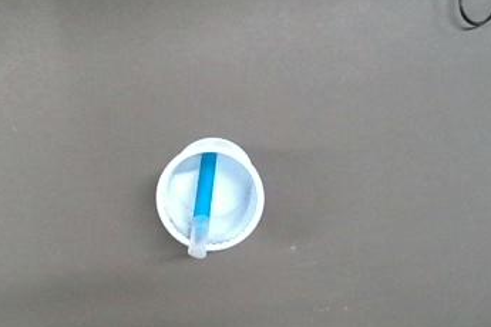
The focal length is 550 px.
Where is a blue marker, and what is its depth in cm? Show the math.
Pixel: (209, 158)
Endpoints: (196, 257), (208, 153)
Size in pixels = sqrt((208 - 196)^2 + (257 - 153)^2) = 105 px
Real size: about 9.3 cm
Distance from the camera = focal length * real size / size in pixels = 550 * 9.3 / 105 = 48.7 cm
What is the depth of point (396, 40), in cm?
52.8
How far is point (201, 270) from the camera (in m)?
0.580
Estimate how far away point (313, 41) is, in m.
0.533
